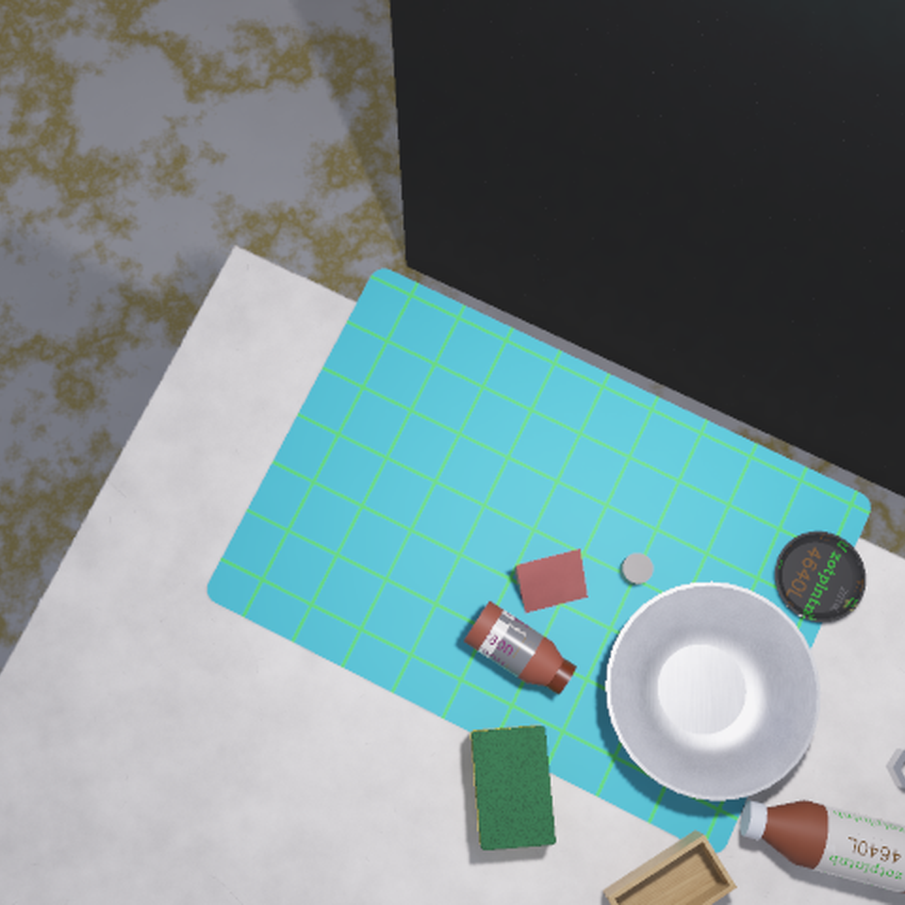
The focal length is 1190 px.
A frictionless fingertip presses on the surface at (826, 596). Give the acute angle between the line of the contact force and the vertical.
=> ~0 deg
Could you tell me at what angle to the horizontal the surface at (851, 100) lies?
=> ~90 deg
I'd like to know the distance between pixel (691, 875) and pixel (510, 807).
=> ~171 millimetres
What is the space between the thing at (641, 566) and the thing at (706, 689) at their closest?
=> ~26 millimetres
